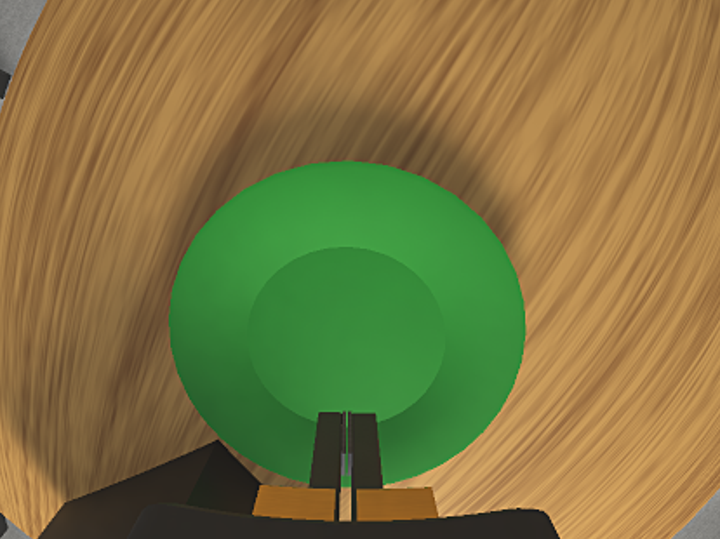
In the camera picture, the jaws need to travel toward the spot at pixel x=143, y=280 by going up.
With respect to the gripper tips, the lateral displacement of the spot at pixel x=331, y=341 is 0.009 m left.
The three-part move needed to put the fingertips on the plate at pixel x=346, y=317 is 0.001 m left, 0.008 m up and 0.075 m forward.
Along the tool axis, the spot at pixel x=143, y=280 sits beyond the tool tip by 0.082 m.
